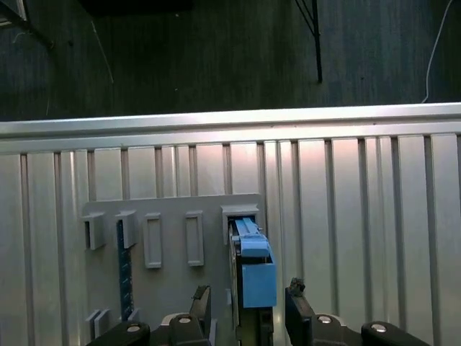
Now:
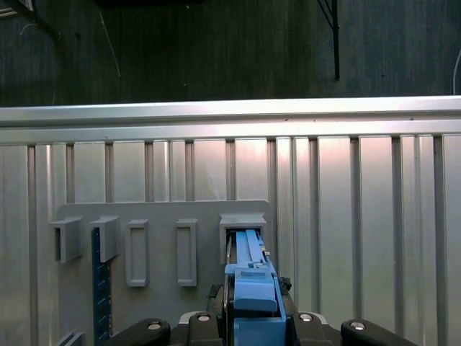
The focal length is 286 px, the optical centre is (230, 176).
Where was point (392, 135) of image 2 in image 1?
[358, 138]
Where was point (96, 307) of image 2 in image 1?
[122, 285]
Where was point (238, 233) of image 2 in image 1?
[236, 220]
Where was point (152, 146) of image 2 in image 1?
[161, 151]
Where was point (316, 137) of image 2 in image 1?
[297, 140]
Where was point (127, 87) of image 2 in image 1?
[120, 93]
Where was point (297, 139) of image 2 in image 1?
[281, 142]
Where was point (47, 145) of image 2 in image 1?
[71, 152]
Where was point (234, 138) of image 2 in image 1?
[229, 143]
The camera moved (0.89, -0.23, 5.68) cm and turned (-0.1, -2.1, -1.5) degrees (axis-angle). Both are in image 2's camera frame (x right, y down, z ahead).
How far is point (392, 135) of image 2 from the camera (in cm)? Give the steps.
Same point in image 1: (358, 138)
Lens distortion: small
Corrected for the turn = (358, 138) rotated by (0.1, 2.1, 1.5) degrees = (372, 140)
Parallax in x = 372 - 392 = -20 px
Pixels from centre = 372 - 230 = 142 px
Depth = (focal length * move right - pixels from centre * move ahead) / parallax = (286 * 0.89 - 142 * 5.68) / (-20) = (254.54 - 806.56) / (-20) = -552.02 / (-20) = 27.6 cm
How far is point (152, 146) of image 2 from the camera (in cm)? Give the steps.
Same point in image 1: (161, 151)
Lens distortion: small
Corrected for the turn = (161, 151) rotated by (0.1, 2.1, 1.5) degrees = (173, 149)
Parallax in x = 173 - 152 = 21 px
Pixels from centre = 173 - 230 = -57 px
Depth = (focal length * move right - pixels from centre * move ahead) / parallax = (286 * 0.89 - (-57) * 5.68) / 21 = (254.54 - (-323.76)) / 21 = 578.3 / 21 = 27.5 cm
